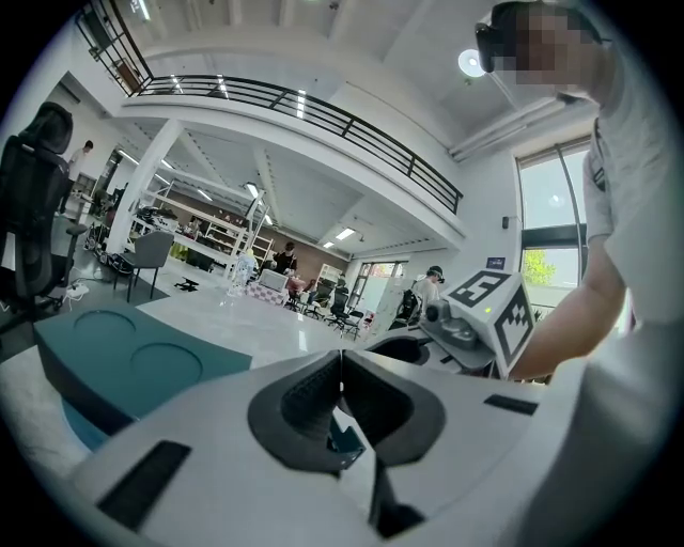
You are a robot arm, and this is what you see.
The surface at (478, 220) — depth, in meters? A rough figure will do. 2.30
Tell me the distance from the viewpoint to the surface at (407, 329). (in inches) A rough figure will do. 7
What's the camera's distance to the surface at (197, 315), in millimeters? 396
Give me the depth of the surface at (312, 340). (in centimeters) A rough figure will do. 63
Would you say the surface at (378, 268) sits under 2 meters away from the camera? no
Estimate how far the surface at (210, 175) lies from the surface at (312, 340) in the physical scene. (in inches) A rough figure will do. 215
